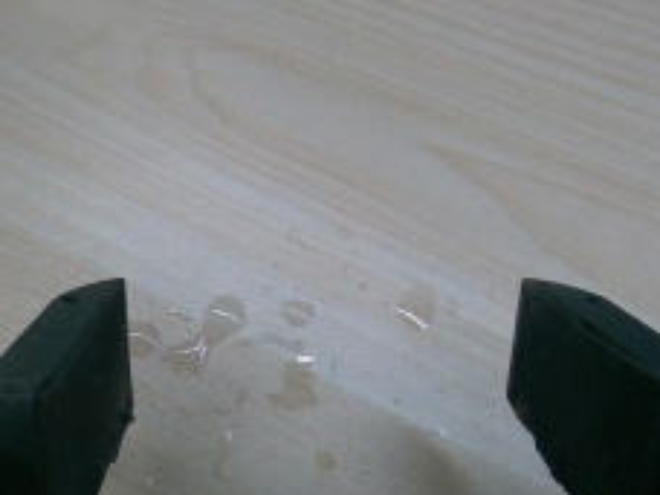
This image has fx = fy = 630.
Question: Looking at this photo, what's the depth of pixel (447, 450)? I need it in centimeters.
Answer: Around 11.9 centimeters.

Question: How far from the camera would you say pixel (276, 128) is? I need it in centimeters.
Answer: Around 15.9 centimeters.

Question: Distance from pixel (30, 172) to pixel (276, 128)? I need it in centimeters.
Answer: Around 6.0 centimeters.

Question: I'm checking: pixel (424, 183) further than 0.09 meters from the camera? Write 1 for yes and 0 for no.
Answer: 1

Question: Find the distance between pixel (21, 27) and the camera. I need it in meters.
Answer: Around 0.167 meters.

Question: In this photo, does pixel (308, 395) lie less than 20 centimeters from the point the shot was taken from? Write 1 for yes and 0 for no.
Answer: 1

